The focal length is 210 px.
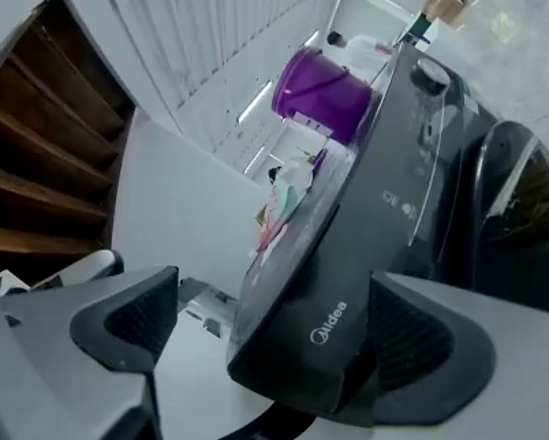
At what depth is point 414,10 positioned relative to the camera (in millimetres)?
2472

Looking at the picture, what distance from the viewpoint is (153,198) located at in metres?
1.568

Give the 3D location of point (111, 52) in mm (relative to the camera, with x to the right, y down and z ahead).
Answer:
(-1109, -1043, 854)

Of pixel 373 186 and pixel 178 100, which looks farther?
pixel 178 100

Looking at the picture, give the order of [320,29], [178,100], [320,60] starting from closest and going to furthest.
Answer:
[320,60] → [178,100] → [320,29]

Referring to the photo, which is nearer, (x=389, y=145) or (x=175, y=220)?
(x=389, y=145)

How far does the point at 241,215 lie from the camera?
5.684ft

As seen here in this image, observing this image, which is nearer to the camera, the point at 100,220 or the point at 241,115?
the point at 100,220

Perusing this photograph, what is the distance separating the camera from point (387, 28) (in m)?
3.084

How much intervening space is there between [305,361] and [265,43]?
4153 millimetres

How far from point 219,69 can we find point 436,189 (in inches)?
123.05

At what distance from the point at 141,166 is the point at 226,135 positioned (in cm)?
270.6

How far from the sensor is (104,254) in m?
0.171

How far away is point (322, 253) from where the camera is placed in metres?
0.200

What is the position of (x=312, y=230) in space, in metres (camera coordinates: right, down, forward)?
(0.040, 0.012, 0.224)

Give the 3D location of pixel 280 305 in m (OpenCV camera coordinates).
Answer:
(0.006, 0.080, 0.194)

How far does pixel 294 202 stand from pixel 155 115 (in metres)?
1.961

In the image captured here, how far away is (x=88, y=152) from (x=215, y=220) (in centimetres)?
112.5

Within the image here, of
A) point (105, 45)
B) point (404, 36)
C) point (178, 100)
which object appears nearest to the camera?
point (105, 45)

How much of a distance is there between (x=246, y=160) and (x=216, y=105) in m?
2.109

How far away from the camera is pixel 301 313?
0.194 meters

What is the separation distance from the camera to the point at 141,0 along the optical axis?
0.844 metres

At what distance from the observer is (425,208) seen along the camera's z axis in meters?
0.208
